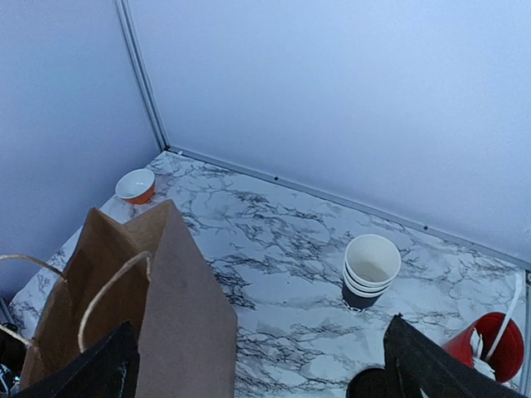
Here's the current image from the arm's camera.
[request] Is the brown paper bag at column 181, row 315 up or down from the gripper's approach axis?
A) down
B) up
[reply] A
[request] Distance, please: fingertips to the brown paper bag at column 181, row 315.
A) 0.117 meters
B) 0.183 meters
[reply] B
